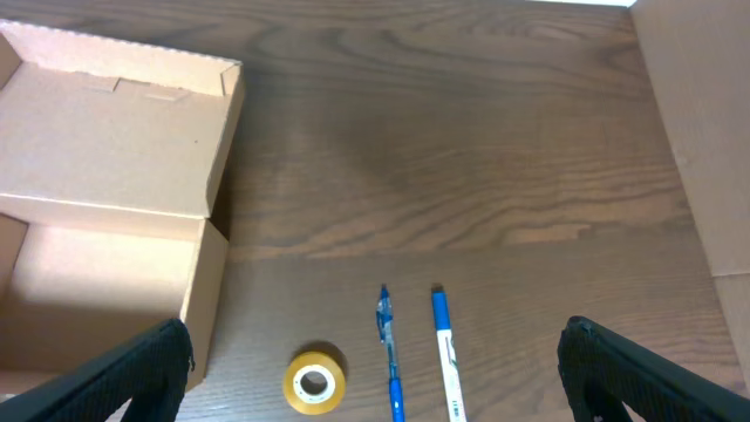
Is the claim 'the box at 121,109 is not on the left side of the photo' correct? No.
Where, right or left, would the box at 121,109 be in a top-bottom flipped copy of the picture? Left.
